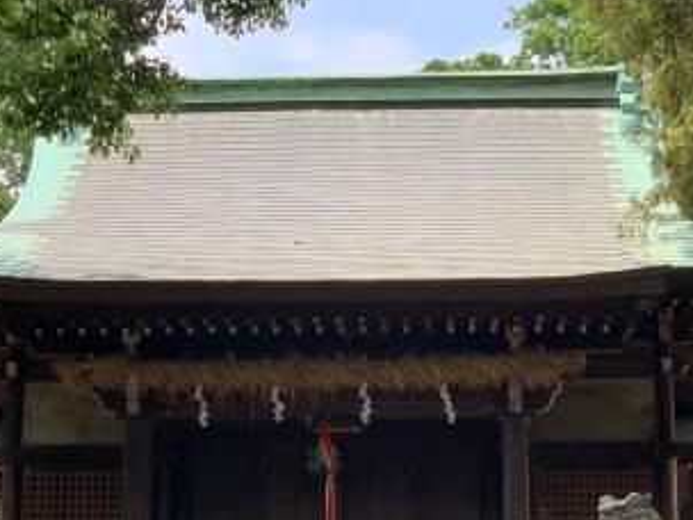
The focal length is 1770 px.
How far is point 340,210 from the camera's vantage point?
18.8 m

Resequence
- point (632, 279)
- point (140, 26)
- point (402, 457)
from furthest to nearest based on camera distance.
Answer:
point (402, 457)
point (632, 279)
point (140, 26)

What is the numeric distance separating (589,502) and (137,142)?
7.02 m

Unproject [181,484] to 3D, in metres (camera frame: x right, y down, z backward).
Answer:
(-1.66, 2.25, -17.63)

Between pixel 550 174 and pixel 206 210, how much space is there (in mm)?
3883

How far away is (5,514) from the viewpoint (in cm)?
1716

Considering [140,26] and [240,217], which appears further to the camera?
[240,217]

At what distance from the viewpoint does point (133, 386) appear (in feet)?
51.8

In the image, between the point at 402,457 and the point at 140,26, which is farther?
the point at 402,457

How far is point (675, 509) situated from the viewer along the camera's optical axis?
16816 mm

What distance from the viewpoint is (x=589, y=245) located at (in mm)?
17279

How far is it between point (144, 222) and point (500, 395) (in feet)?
14.9

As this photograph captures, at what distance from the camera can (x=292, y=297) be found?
50.1ft

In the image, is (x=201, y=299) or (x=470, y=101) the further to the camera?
(x=470, y=101)

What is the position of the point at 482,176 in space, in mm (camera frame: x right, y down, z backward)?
(1510, -925, -19770)

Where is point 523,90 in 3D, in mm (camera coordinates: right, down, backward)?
(2159, -2074, -21738)

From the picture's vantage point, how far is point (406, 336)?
53.3 ft

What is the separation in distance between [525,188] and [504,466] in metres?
4.52

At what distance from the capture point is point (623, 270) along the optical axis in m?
14.9

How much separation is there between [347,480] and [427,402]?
1.84 m

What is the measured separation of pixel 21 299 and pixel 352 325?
9.64 ft

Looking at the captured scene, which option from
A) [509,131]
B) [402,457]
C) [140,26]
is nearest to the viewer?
[140,26]

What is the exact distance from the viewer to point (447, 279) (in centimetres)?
1515
